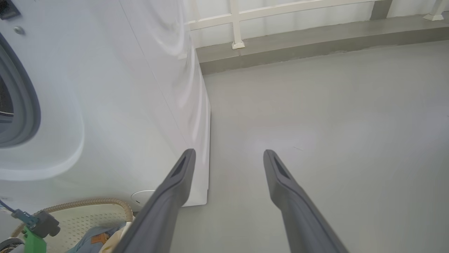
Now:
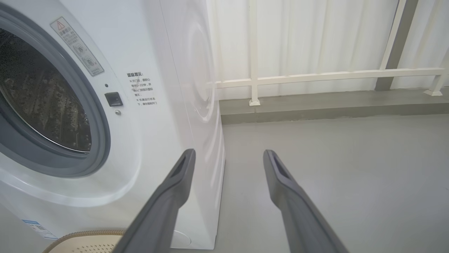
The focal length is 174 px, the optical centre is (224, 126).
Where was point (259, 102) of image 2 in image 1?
[243, 44]
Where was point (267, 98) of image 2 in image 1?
[252, 39]
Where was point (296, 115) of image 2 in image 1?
[286, 54]
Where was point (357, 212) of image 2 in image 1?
[358, 147]
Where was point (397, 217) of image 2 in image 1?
[400, 148]
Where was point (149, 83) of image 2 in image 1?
out of view
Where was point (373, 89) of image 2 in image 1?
[369, 19]
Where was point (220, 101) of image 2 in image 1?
[197, 48]
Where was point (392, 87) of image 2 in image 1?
[389, 15]
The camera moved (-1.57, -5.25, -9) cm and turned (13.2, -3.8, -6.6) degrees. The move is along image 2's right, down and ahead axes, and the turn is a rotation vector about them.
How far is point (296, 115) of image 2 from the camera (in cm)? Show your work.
In image 1: (286, 54)
Lens distortion: small
Without the rotation = (286, 54) rotated by (-13.2, 3.8, 6.6) degrees = (301, 104)
Shift in y = 104 - 115 = -11 px
Pixels from centre = 104 - 126 = -22 px
Depth = (focal length · move down - pixels from centre · move ahead) / shift = (174 · (-5.25) - (-22) · (-9)) / (-11) = (-913.5 - 198) / (-11) = -1111.5 / (-11) = 101.0 cm
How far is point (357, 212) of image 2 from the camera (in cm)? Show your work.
In image 1: (358, 147)
Lens distortion: too large to triangulate
Estimated depth ≈ 50.5 cm
